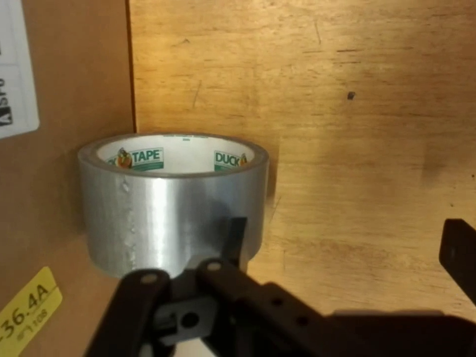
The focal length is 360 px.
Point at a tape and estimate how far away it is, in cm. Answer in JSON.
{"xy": [170, 182], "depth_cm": 14.7}
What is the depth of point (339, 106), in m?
0.207
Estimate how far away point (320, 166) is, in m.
0.220
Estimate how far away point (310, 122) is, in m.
0.212
